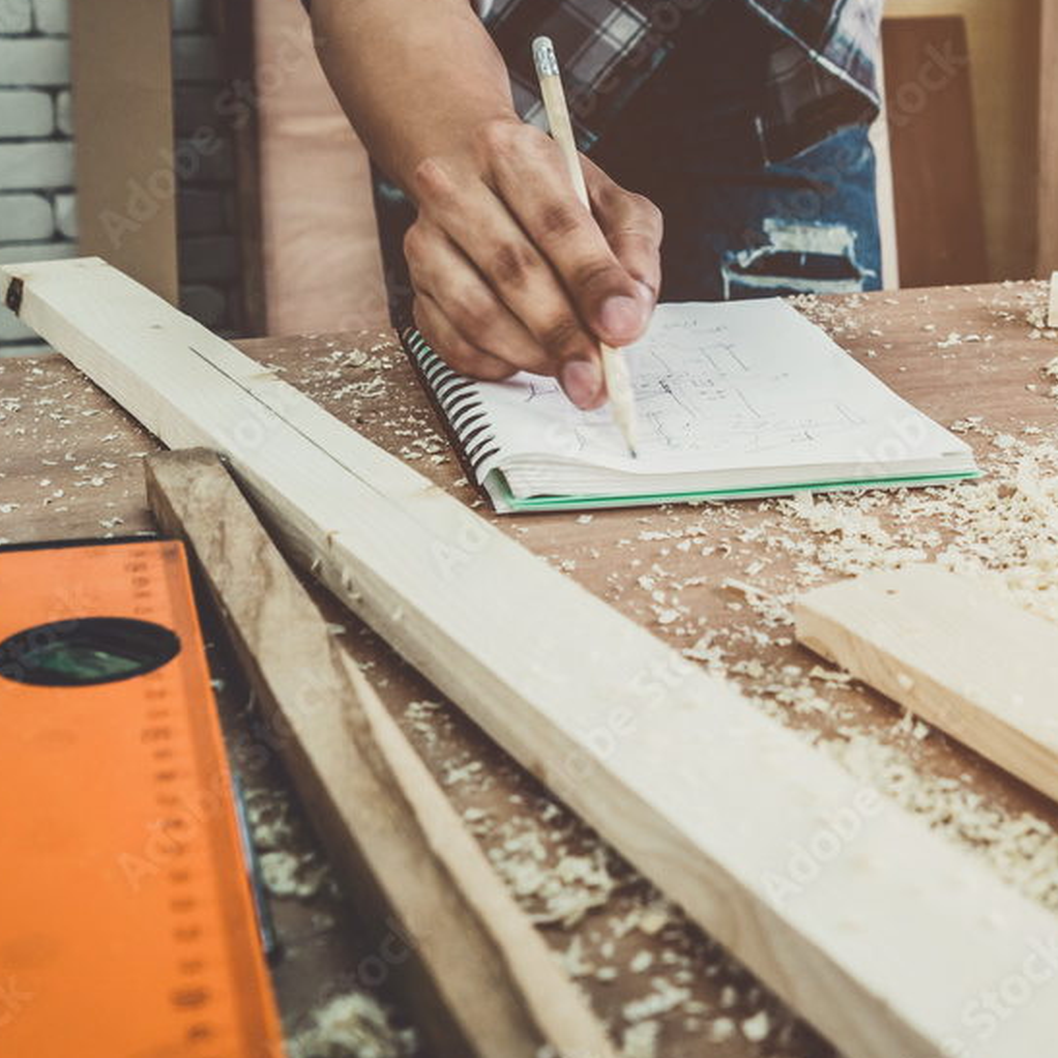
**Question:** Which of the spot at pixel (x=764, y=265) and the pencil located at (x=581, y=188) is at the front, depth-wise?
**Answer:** The pencil located at (x=581, y=188) is closer.

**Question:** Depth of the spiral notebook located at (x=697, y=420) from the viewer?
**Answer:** The spiral notebook located at (x=697, y=420) sits about 738 mm away.

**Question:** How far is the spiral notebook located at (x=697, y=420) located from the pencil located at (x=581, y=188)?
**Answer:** Approximately 107 mm.

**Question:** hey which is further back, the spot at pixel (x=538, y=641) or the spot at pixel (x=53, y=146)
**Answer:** I think the spot at pixel (x=53, y=146).

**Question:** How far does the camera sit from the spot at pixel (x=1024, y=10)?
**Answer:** 1952 mm or so.

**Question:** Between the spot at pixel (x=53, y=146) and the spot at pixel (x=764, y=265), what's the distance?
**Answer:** Best guess: 869 mm.

